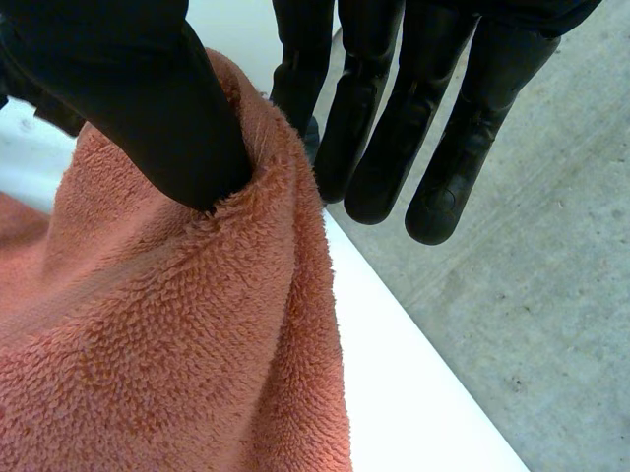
Is the point at <628, 263> located more distant from the camera compared to the point at <435, 369>?
A. Yes B. No
Answer:
B
How far into the scene is the point at <453, 371>, counting from the camera?
A. 1.363 m B. 0.677 m C. 2.747 m
Answer:
B
Distance from the point at <535, 329> to the point at <435, 369>?
A. 0.115 m B. 0.167 m
Answer:
B
Tell me the distance from the viewpoint to the point at <341, 161>.
A. 0.140 m B. 0.070 m
Answer:
A
How far back from the lens is the point at <567, 331>?
A. 1.844 m B. 0.324 m C. 0.579 m D. 1.033 m
Answer:
C
If you stretched a string from the point at <453, 371> straight to the point at <341, 161>, how long would it be?
A. 0.376 m B. 0.645 m
Answer:
B
Depth of the point at <517, 224> from the viewer?
A. 0.294 m B. 0.637 m C. 0.135 m
Answer:
B
How far back from the lens is the point at <535, 329>?
A. 0.860 m B. 0.606 m
Answer:
B
